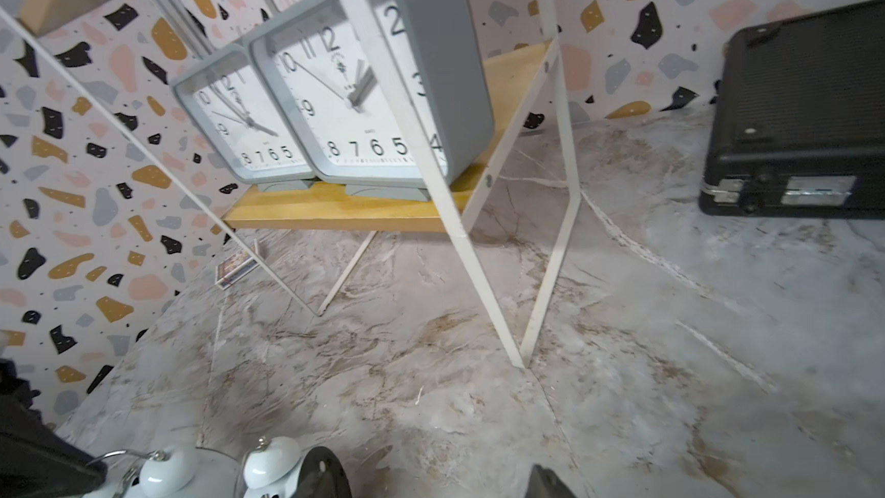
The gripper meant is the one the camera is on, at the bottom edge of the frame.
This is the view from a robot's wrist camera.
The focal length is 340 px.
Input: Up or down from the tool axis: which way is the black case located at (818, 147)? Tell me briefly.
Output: Go up.
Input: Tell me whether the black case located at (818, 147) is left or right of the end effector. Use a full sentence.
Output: Relative to the end effector, the black case located at (818, 147) falls on the right.
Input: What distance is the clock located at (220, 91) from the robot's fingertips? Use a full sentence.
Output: Distance from the claw tips to the clock located at (220, 91) is estimated at 12.6in.
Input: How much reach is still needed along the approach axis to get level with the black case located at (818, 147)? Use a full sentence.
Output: Moving straight along its axis, the tool tip reaches the level of the black case located at (818, 147) after 7.8in.
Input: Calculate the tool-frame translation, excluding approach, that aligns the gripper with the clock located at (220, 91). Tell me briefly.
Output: The gripper should go 6.8in left and 3.9in up.
